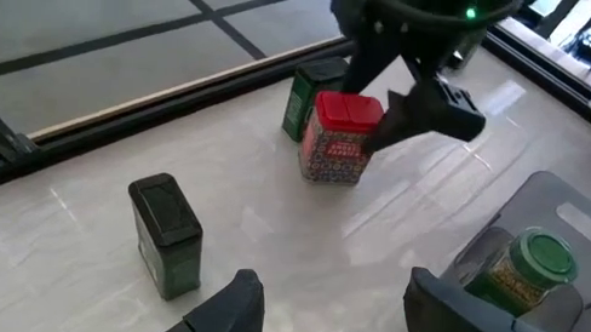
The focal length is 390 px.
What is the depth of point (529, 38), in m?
0.74
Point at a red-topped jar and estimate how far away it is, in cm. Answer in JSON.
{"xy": [348, 114], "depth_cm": 35.6}
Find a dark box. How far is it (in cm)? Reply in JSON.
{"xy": [167, 224], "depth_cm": 24.9}
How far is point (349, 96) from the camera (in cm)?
37.0
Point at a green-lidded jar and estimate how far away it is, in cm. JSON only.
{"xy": [533, 265], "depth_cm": 26.2}
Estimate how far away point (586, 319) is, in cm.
37.8
